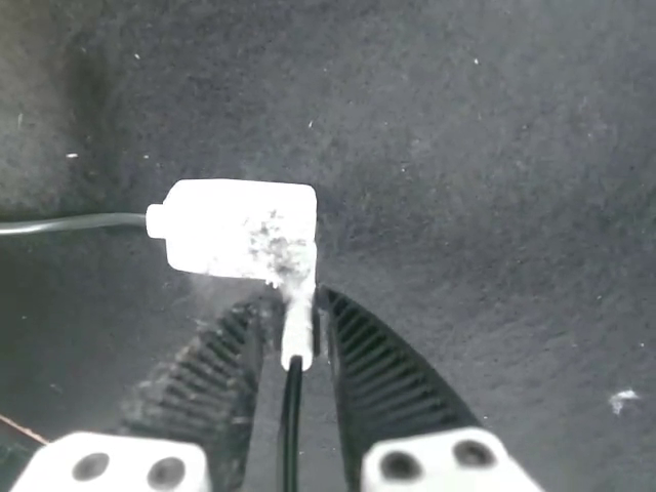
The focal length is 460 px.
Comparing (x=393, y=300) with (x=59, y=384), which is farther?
(x=59, y=384)

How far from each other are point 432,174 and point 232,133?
0.226 feet

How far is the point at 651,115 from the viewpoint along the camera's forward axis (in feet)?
0.481

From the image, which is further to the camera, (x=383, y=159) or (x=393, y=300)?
(x=393, y=300)

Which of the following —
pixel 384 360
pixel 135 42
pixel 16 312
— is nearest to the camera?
pixel 384 360

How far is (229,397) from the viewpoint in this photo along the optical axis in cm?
9.2

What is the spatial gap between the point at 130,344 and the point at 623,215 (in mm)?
197

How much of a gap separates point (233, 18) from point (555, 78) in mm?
99

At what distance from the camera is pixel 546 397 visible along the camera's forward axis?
20.0 cm

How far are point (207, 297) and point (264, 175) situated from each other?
58 millimetres

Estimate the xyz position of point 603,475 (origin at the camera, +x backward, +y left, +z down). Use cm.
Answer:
(-22.1, -13.4, 11.2)

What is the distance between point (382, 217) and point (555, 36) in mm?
76

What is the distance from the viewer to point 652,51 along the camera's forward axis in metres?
0.138

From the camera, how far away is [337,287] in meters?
0.181

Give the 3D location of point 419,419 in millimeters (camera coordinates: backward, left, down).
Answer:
(-86, -18, 33)

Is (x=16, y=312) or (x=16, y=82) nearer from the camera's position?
(x=16, y=82)

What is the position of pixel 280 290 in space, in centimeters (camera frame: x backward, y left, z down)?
(-13.9, 1.2, 1.5)

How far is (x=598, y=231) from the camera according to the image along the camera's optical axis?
165 millimetres

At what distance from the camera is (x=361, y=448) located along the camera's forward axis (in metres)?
0.082

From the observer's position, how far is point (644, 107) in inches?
5.74

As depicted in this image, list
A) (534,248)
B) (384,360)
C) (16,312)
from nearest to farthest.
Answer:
(384,360), (534,248), (16,312)

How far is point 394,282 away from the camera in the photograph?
0.587 feet

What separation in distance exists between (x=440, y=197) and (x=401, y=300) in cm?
4.5
